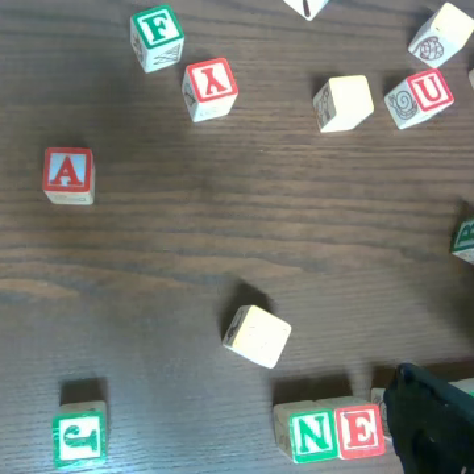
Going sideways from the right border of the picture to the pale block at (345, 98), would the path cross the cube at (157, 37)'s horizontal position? no
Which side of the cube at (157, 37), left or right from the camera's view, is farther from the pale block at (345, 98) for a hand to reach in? left
